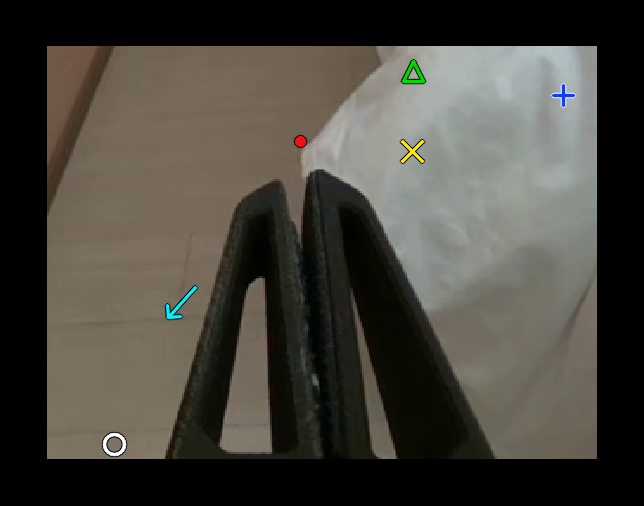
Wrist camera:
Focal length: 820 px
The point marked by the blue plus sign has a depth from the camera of 610 millimetres.
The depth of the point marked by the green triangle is 651 millimetres.
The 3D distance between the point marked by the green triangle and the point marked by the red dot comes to 854 millimetres.
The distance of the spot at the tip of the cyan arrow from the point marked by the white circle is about 223 millimetres.
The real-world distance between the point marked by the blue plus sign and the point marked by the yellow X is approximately 113 millimetres.
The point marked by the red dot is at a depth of 1495 millimetres.
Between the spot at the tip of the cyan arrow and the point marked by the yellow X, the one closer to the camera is the point marked by the yellow X.
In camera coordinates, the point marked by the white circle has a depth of 973 millimetres.
